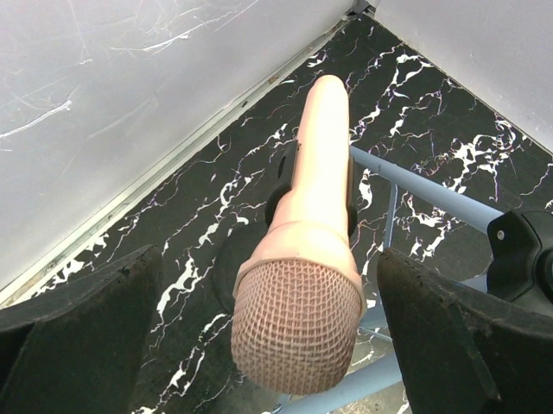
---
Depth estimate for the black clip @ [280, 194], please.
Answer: The camera is 7 inches from the black clip @ [280, 194].
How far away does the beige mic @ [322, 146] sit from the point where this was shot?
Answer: Approximately 8 inches.
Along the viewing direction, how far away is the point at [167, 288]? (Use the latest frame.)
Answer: The point at [167, 288] sits about 15 inches away.
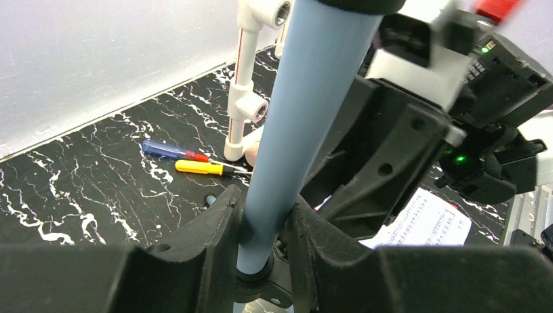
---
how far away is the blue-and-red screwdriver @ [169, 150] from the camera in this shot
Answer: Close to 20 inches.
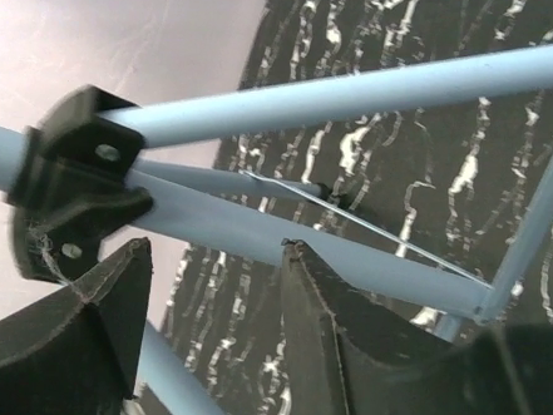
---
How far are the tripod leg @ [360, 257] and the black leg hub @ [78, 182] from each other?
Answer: Somewhere around 5 inches.
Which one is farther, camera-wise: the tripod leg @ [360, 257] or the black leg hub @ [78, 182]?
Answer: I'd go with the tripod leg.
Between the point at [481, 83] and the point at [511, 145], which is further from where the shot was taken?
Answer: The more distant is the point at [511, 145].
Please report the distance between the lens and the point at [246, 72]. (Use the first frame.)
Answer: The camera is 18 inches from the point at [246, 72].
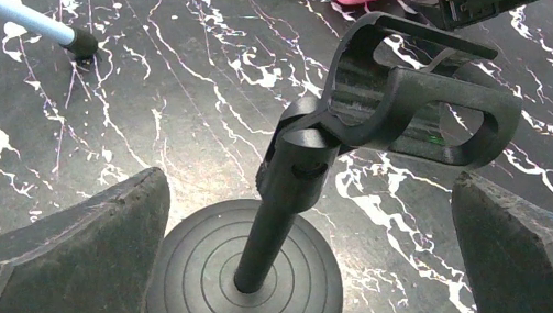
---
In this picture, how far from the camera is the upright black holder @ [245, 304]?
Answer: The upright black holder @ [245, 304] sits about 11 inches away.
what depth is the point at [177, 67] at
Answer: The camera is 15 inches from the point at [177, 67].
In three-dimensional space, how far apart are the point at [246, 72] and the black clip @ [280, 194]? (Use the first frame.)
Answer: They're about 13 inches apart.
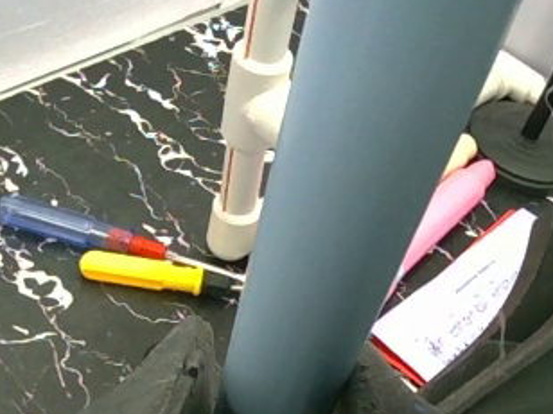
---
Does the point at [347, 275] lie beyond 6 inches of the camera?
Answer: no
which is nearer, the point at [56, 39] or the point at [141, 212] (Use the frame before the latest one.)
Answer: Should be the point at [141, 212].
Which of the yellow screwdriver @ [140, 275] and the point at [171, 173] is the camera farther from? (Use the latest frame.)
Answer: The point at [171, 173].
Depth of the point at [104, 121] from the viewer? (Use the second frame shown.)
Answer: It's about 22 inches away.
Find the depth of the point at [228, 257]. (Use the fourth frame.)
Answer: I'd say 12 inches.
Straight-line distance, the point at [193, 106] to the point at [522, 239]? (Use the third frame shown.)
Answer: Looks like 6 inches.
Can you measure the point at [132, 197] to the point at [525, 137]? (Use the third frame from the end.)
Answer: About 11 inches, straight-line.
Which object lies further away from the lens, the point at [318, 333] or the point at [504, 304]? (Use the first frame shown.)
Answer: That would be the point at [318, 333].
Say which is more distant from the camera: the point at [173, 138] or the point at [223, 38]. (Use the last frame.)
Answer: The point at [223, 38] is more distant.
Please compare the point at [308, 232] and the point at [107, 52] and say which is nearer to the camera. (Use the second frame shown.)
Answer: The point at [308, 232] sits closer.
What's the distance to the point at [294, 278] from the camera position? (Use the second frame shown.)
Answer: 4 inches, roughly.
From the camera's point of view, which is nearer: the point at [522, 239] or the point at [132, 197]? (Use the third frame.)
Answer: The point at [132, 197] is the nearer one.
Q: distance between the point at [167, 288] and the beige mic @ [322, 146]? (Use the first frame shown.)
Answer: That's roughly 10 inches.
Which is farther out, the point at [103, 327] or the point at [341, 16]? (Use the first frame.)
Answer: The point at [341, 16] is the more distant one.
